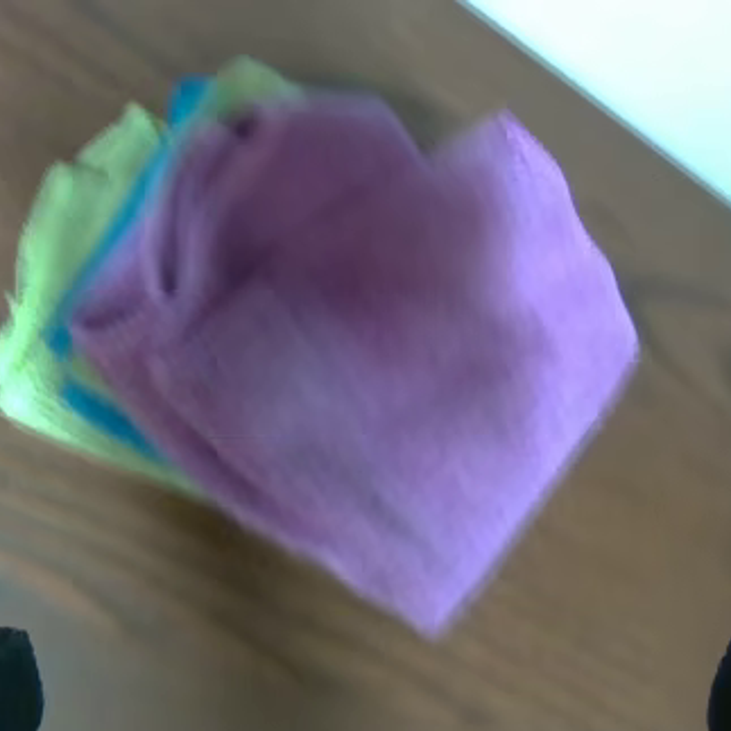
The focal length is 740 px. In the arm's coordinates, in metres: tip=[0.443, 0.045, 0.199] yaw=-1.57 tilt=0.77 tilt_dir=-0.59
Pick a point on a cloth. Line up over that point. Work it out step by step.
Cloth: pixel (354, 329)
Where the gripper would land: (98, 575)
Error right in the image ≈ 0.046 m
Error up in the image ≈ 0.074 m
Image right, in the arm's axes = (cos(yaw), sin(yaw)) = (cos(-1.57), sin(-1.57)) = (0.001, -1.000)
Image up, in the arm's axes = (-sin(yaw), cos(yaw)) = (1.000, 0.001)
Move = error right × image right + error up × image up = 0.046 × (0.001, -1.000) + 0.074 × (1.000, 0.001) = (0.074, -0.046) m
Goal = tip + move = (0.443, 0.045) + (0.074, -0.046) = (0.517, -0.001) m
Length of the move = √(0.074² + (-0.046)²) = 0.087 m
Lined up to begin with (within 0.02 m)? 0.087 ≥ 0.02, so no
